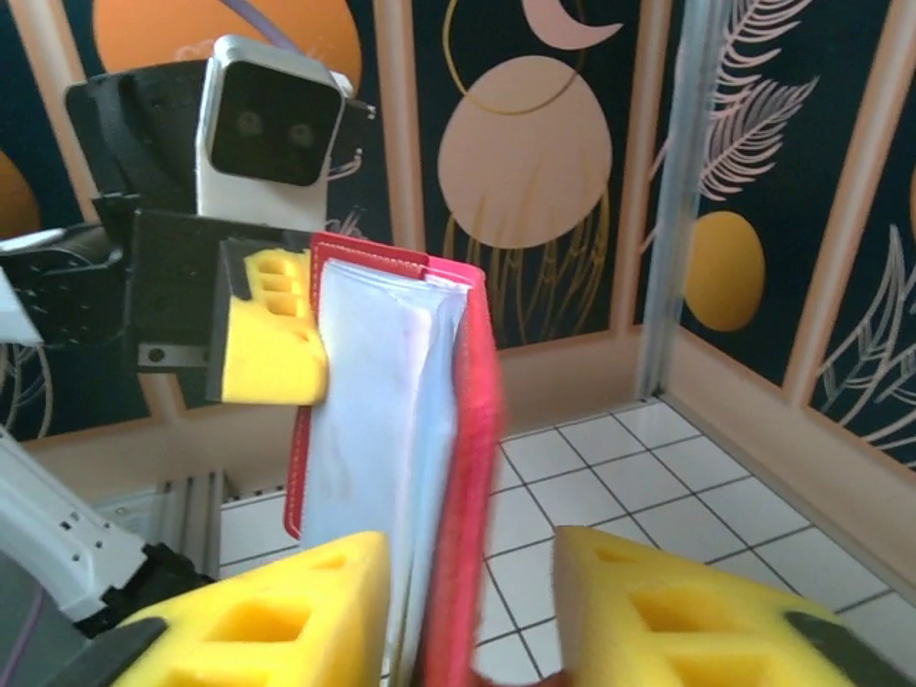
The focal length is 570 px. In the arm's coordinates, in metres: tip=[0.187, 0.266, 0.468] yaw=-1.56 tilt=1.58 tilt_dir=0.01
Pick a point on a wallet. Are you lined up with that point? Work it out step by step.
Wallet: pixel (450, 511)
Where the gripper would land if it went straight down: (470, 558)
Offset right in the image ≈ -0.003 m
Offset up in the image ≈ -0.009 m (measured in the arm's xy plane; from this camera angle, the point appears above the landing spot)
Image right, in the arm's axes = (cos(yaw), sin(yaw)) = (cos(-1.56), sin(-1.56)) = (0.011, -1.000)
Image up, in the arm's axes = (-sin(yaw), cos(yaw)) = (1.000, 0.011)
Move = offset right × image right + offset up × image up = -0.003 × (0.011, -1.000) + (-0.009) × (1.000, 0.011) = (-0.009, 0.003) m
Goal = tip + move = (0.187, 0.266) + (-0.009, 0.003) = (0.178, 0.269) m
Distance to move = √((-0.009)² + 0.003²) = 0.009 m
Lined up (within 0.02 m)? 0.009 < 0.02, so yes
